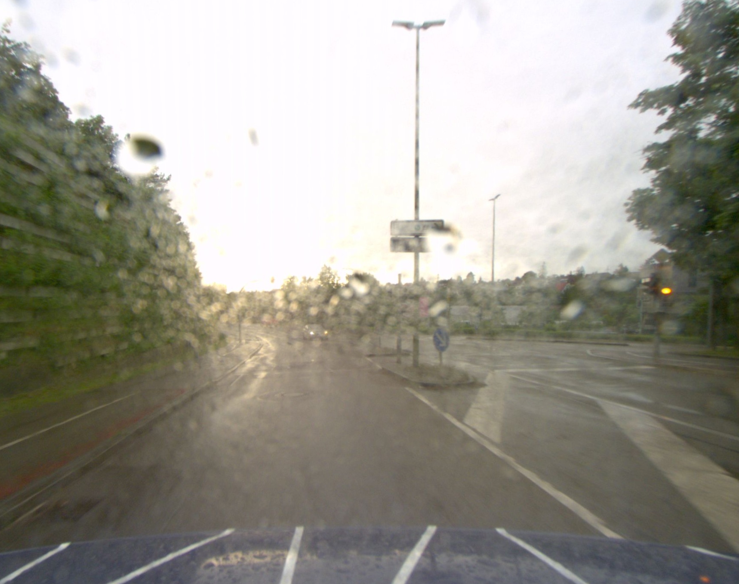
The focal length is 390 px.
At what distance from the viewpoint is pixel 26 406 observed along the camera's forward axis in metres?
6.58

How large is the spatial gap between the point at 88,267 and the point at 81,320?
2.82 m

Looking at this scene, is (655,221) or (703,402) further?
(655,221)

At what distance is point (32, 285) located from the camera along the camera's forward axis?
7.98 m

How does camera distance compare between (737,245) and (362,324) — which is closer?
(737,245)

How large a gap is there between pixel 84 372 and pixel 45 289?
2410 mm

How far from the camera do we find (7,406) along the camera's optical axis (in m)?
6.38

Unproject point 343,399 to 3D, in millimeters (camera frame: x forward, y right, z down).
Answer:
(8486, -621, 2369)

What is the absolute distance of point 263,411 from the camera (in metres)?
7.24

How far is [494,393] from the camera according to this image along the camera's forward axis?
938cm

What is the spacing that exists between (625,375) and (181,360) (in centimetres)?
1640

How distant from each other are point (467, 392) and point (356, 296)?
44372mm

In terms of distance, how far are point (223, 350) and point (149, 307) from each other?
721 cm

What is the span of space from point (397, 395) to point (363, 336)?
1238 inches

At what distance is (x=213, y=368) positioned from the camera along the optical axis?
14017 millimetres

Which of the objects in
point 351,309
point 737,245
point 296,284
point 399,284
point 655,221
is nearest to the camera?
point 399,284

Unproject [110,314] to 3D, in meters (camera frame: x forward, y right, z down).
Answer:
(11.69, -8.62, 0.69)

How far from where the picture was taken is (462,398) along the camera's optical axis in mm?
8646

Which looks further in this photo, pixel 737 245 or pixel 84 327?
pixel 737 245

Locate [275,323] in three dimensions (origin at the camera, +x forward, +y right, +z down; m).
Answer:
(68.74, -17.26, 5.72)

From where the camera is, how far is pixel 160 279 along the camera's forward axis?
21.0 metres

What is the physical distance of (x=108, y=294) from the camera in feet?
38.8

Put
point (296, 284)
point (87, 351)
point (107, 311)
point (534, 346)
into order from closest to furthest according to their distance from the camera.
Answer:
point (87, 351) < point (107, 311) < point (534, 346) < point (296, 284)
